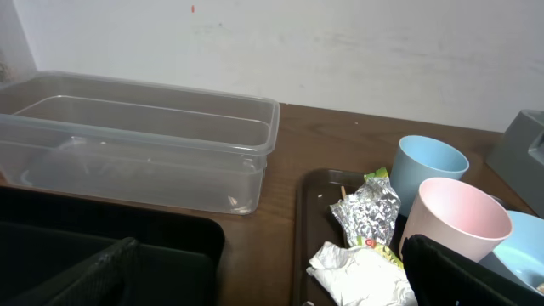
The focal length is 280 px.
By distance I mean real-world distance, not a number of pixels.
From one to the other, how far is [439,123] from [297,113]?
32.3 cm

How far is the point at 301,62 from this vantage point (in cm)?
56.1

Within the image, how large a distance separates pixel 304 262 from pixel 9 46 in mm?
696

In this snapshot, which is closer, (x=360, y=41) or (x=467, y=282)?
(x=467, y=282)

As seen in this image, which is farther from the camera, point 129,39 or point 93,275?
point 129,39

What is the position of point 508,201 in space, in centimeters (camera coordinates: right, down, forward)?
(34.4, 7.0, 40.1)

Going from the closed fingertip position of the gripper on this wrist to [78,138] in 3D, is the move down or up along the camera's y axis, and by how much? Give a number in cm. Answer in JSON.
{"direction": "up", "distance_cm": 4.8}

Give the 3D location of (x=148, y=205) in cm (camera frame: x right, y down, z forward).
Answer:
(-14.6, 6.0, 31.8)

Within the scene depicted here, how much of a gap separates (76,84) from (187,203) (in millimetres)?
235

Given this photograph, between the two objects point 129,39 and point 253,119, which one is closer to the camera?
point 253,119

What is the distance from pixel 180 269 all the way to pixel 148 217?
5.7cm

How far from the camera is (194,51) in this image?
0.562 m

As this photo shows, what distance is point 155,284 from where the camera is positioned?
9.42 inches

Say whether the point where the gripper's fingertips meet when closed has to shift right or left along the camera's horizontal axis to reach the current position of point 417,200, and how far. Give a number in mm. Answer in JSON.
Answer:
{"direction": "right", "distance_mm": 131}

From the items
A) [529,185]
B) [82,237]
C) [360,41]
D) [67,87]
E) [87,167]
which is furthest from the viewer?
[360,41]

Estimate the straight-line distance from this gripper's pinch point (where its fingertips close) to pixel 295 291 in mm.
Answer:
178

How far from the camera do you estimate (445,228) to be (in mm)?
220

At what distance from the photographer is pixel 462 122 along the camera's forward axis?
1.991 ft

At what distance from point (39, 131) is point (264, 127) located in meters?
0.240

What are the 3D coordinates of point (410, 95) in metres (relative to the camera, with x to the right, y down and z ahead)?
(0.287, -0.123, 0.582)

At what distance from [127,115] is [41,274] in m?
0.220

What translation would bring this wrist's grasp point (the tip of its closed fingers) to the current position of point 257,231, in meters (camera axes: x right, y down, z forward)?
(-0.018, 0.052, 0.208)

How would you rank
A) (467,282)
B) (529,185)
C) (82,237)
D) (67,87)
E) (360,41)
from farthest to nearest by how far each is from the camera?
(360,41) > (529,185) > (67,87) > (82,237) > (467,282)

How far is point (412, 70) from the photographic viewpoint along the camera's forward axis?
1.817 feet

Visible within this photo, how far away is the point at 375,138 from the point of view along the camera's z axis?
20.37 inches

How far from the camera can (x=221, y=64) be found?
1.880ft

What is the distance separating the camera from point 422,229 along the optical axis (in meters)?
0.241
